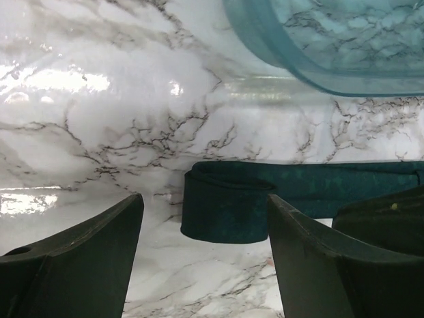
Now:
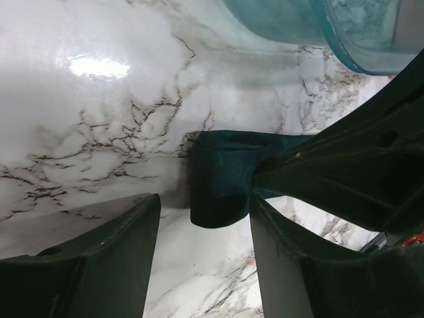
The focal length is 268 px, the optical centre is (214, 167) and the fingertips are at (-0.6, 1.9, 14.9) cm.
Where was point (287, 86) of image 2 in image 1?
[316, 106]
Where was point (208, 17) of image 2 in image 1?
[233, 53]
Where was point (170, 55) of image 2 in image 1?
[200, 82]
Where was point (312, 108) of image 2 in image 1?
[348, 128]
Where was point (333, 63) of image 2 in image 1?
[376, 86]
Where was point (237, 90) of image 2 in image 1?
[261, 108]
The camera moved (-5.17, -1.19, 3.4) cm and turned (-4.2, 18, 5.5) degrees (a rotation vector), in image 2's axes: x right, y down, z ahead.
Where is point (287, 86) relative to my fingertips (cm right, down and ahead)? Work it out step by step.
Match in image 1: (316, 106)
Lens distortion: small
With the camera's turn undone = (316, 106) rotated by (4.2, -18, -5.5) degrees = (222, 84)
Shift in x = 222 - 287 = -65 px
Pixels from centre = 222 - 214 = 8 px
Depth = (focal length * move right - pixels from centre * move ahead) / shift = (268 * (-5.17) - 8 * 3.4) / (-65) = (-1385.56 - 27.2) / (-65) = -1412.76 / (-65) = 21.7 cm
Right of the camera = (x - centre x) * depth / focal length = (287 - 214) * 21.7 / 268 = 5.9 cm
Down from the camera = (y - centre y) * depth / focal length = (86 - 167) * 21.7 / 268 = -6.6 cm
From the fingertips = (right, down, depth) - fingertips = (5.9, -6.6, 21.7) - (-0.6, 1.9, 14.9) = (6.5, -8.5, 6.8) cm
Would closing now pinch that exact spot? no
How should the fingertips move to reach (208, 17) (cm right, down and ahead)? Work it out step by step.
Match in image 1: (233, 53)
Lens distortion: small
With the camera's turn undone = (233, 53) rotated by (4.2, -18, -5.5) degrees = (134, 27)
Shift in x = 134 - 208 = -74 px
Pixels from centre = 134 - 214 = -80 px
Depth = (focal length * move right - pixels from centre * move ahead) / shift = (268 * (-5.17) - (-80) * 3.4) / (-74) = (-1385.56 - (-272)) / (-74) = -1113.56 / (-74) = 15.0 cm
Right of the camera = (x - centre x) * depth / focal length = (208 - 214) * 15.0 / 268 = -0.3 cm
Down from the camera = (y - centre y) * depth / focal length = (17 - 167) * 15.0 / 268 = -8.4 cm
From the fingertips = (right, down, depth) - fingertips = (-0.3, -8.4, 15.0) - (-0.6, 1.9, 14.9) = (0.3, -10.3, 0.1) cm
Would closing now pinch that exact spot? no
